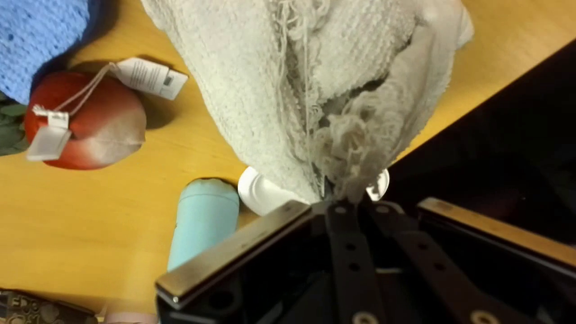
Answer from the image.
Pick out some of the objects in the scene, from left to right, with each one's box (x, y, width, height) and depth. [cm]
1. blue knitted cloth: [0, 0, 100, 104], 20.6 cm
2. light blue bottle: [167, 179, 72, 92], 35.8 cm
3. white lid: [238, 167, 151, 49], 40.2 cm

